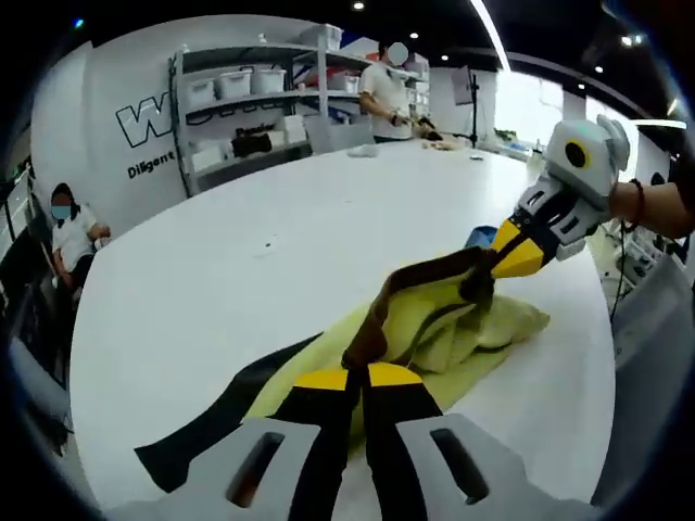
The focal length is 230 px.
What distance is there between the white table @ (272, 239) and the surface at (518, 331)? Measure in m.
About 0.399 meters.
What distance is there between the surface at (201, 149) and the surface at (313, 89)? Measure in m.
About 1.455 meters.
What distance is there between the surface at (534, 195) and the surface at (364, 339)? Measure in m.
About 0.206 meters.
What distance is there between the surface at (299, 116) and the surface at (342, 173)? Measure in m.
About 1.784 meters.
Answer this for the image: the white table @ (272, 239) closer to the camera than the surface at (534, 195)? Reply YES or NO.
NO
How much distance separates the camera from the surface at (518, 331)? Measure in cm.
The surface at (518, 331) sits about 18.9 centimeters away.
